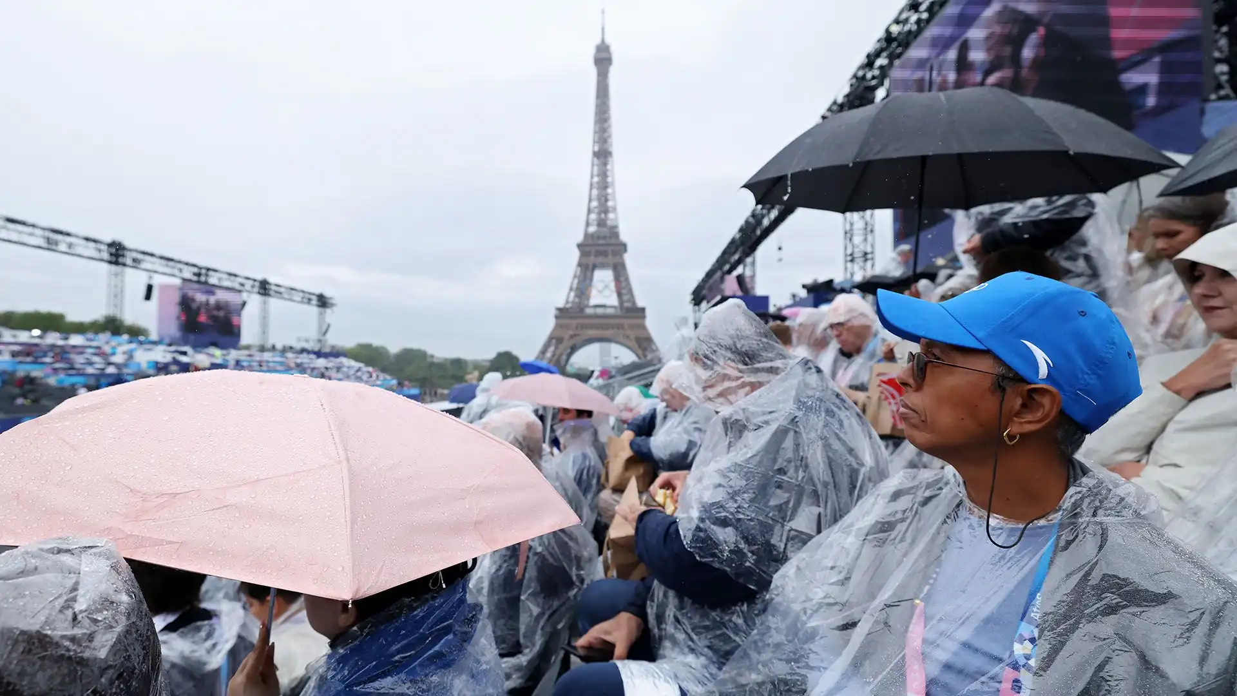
which one closer to camera, the brown paper bag at column 623, row 544 or the blue baseball cap at column 1032, row 337?
=> the blue baseball cap
The black umbrella at column 951, row 154 and the sunglasses at column 923, row 368: which of them is farther from the lens?
=> the black umbrella
Please determine how far apart the sunglasses at column 923, row 368 and the black umbrella at column 951, row 154 are.
=> 91.1cm
